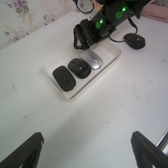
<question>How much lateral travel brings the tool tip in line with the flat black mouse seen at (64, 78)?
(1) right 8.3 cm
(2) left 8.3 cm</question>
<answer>2</answer>
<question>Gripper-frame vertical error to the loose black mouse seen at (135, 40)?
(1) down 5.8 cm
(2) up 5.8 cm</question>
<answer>2</answer>
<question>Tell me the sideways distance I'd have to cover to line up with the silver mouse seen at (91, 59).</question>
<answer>Right 1.5 cm.</answer>
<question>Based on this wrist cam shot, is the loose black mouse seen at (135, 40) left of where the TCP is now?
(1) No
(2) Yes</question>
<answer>1</answer>
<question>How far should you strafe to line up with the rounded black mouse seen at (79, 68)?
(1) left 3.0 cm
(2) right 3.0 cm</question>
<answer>1</answer>
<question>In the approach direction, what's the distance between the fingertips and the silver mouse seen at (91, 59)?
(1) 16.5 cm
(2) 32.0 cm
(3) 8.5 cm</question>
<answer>2</answer>
